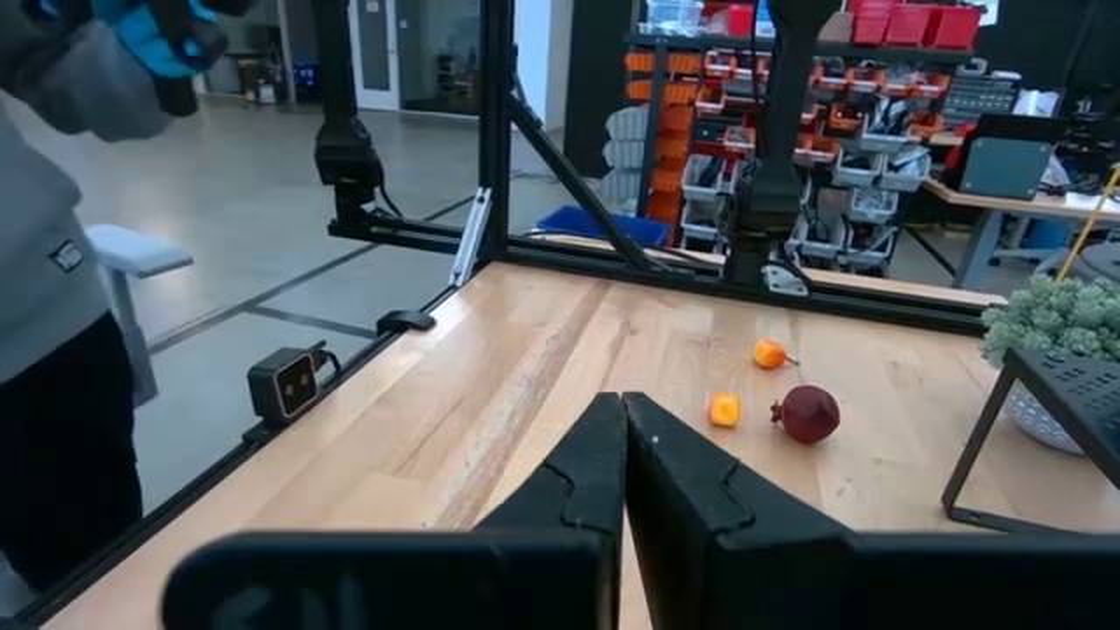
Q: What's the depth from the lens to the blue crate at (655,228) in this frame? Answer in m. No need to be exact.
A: Around 2.59 meters
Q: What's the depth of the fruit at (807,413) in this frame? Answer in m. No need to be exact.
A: Around 0.48 meters
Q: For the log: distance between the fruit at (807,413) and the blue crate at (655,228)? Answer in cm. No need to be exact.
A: Around 219 centimeters
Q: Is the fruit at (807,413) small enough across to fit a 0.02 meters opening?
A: No
